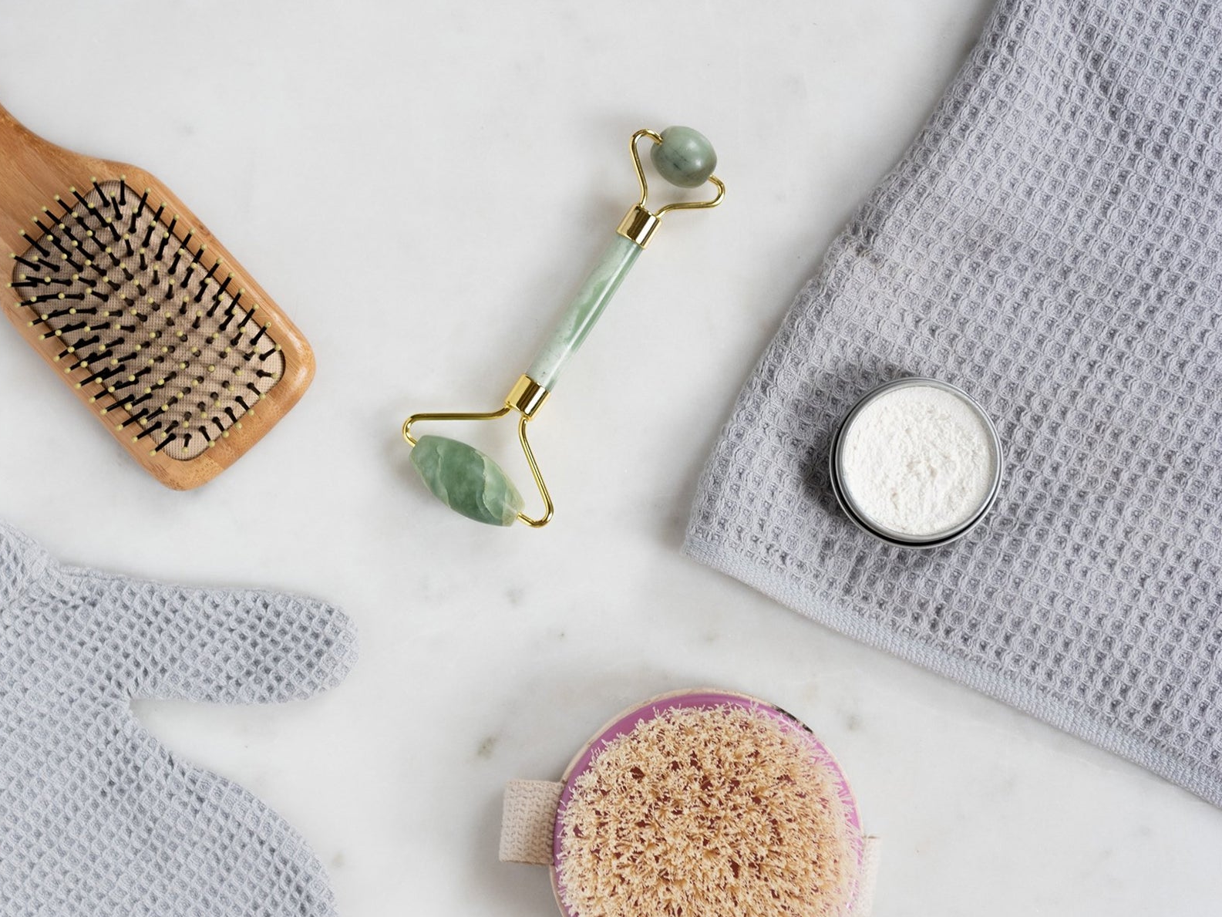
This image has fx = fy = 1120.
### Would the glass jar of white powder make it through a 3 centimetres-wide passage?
no

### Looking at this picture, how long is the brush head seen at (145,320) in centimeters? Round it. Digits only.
10

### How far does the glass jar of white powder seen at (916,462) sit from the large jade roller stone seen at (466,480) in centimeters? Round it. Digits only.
14

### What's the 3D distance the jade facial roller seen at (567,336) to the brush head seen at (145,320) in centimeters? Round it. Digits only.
14

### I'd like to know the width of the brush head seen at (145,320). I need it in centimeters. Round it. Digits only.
6

